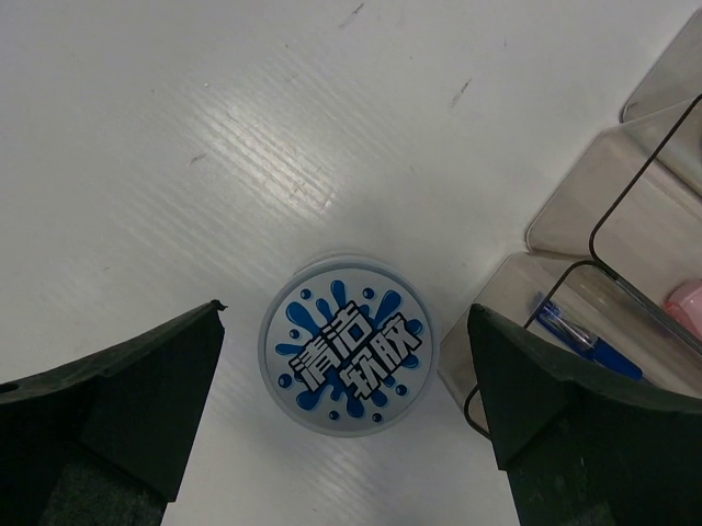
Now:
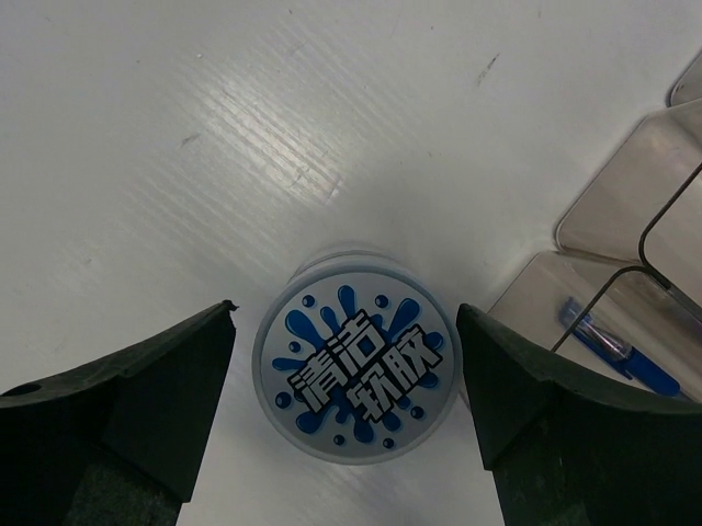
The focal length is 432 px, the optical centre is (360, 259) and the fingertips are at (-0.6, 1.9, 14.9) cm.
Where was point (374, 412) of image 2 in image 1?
[364, 390]
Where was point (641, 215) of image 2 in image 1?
[596, 217]
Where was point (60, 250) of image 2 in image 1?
[81, 258]
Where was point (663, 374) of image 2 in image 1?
[626, 361]
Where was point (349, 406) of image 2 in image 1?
[342, 385]
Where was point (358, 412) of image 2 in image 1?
[349, 390]
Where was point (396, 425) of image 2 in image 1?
[383, 401]
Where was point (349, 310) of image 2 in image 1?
[341, 301]
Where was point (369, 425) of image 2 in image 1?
[359, 402]
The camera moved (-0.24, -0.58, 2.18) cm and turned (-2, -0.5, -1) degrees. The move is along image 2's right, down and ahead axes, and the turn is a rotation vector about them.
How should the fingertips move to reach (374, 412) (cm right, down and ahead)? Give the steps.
In image 1: (364, 390)
Lens distortion: small
Without the rotation = (364, 390) rotated by (2, 0.5, 1) degrees = (366, 374)
Disparity in y = 374 - 412 = -38 px
Pixels from centre = 374 - 259 = 115 px
Depth = (focal length * move down - pixels from centre * move ahead) / disparity = (432 * (-0.58) - 115 * 2.18) / (-38) = (-250.56 - 250.7) / (-38) = -501.26 / (-38) = 13.2 cm
Right of the camera = (x - centre x) * depth / focal length = (374 - 360) * 13.2 / 432 = 0.4 cm
Down from the camera = (y - centre y) * depth / focal length = (412 - 259) * 13.2 / 432 = 4.7 cm
Offset = (right, down, depth) - fingertips = (0.4, 4.7, 13.2) - (-0.6, 1.9, 14.9) = (1.0, 2.8, -1.7) cm
Between the fingers? maybe
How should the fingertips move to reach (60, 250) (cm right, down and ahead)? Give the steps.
In image 1: (81, 258)
Lens distortion: small
Without the rotation = (81, 258) rotated by (2, 0.5, 1) degrees = (86, 238)
Disparity in x = 86 - 60 = 26 px
Pixels from centre = 86 - 360 = -274 px
Depth = (focal length * move right - pixels from centre * move ahead) / disparity = (432 * (-0.24) - (-274) * 2.18) / 26 = (-103.68 - (-597.32)) / 26 = 493.64 / 26 = 19.0 cm
Right of the camera ~ -13.4 cm
Down from the camera ~ -0.4 cm
Offset = (right, down, depth) - fingertips = (-13.4, -0.4, 19.0) - (-0.6, 1.9, 14.9) = (-12.8, -2.3, 4.1) cm
Between the fingers? no
